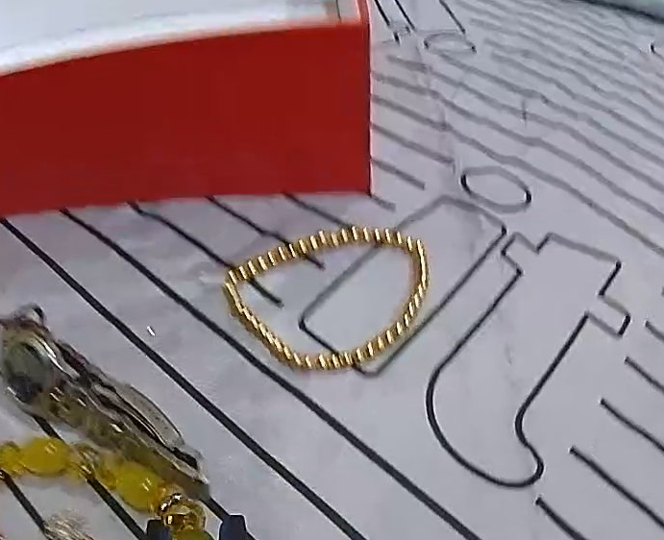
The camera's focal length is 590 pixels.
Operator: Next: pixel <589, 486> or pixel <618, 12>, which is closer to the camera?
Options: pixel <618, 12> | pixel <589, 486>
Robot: pixel <589, 486>
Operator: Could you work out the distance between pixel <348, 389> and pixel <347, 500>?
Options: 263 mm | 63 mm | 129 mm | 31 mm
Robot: 31 mm
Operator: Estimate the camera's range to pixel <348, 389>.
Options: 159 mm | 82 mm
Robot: 159 mm
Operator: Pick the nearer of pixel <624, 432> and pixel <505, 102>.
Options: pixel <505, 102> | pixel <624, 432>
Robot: pixel <624, 432>
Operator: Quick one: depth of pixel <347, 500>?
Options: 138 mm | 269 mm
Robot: 138 mm
